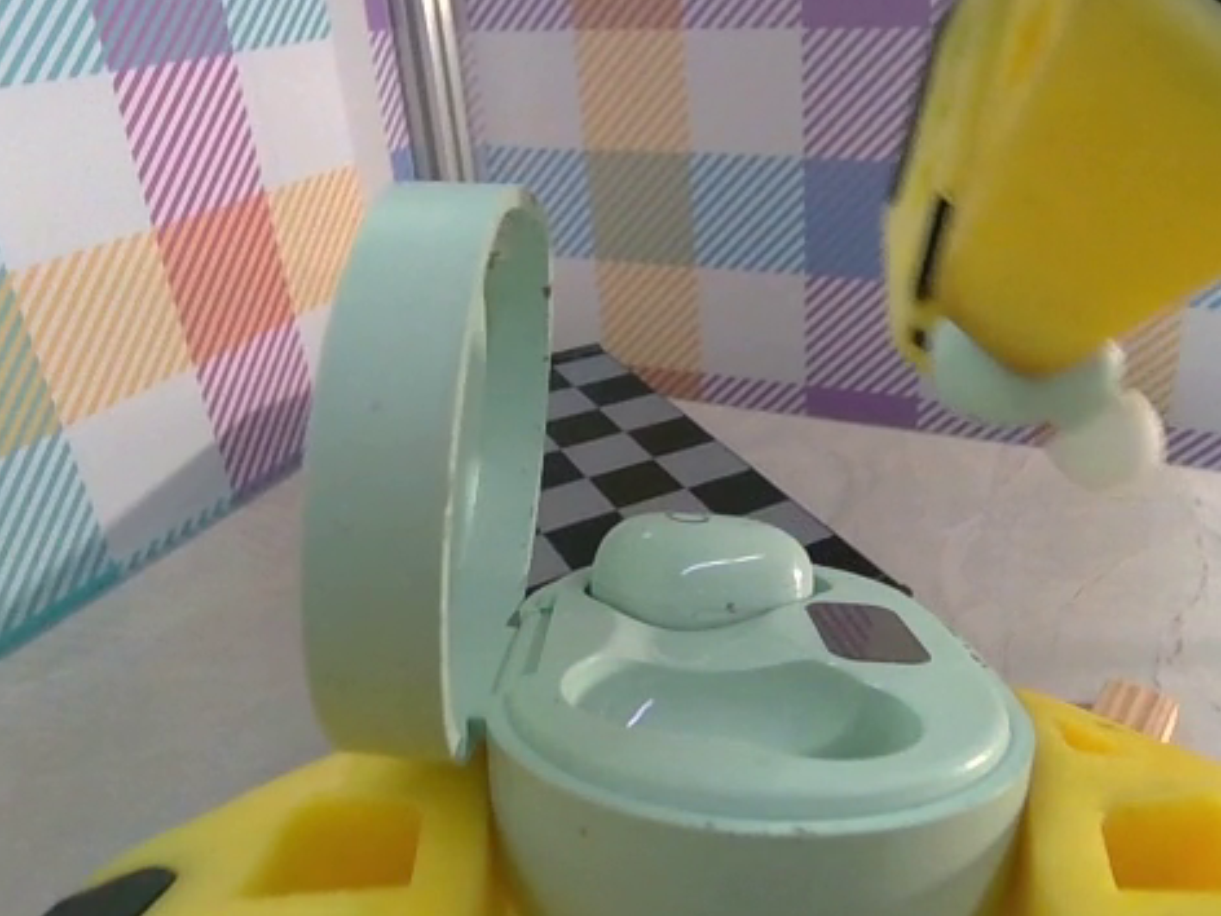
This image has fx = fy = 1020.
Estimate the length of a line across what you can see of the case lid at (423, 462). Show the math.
Real size ≈ 3.5 cm
Opposite edges: (399, 753), (447, 183)
Size in the image = √((447 - 399)² + (753 - 183)²) = 572 px
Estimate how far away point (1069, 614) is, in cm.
49.5
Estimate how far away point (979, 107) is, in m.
0.12
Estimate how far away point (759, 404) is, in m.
0.82
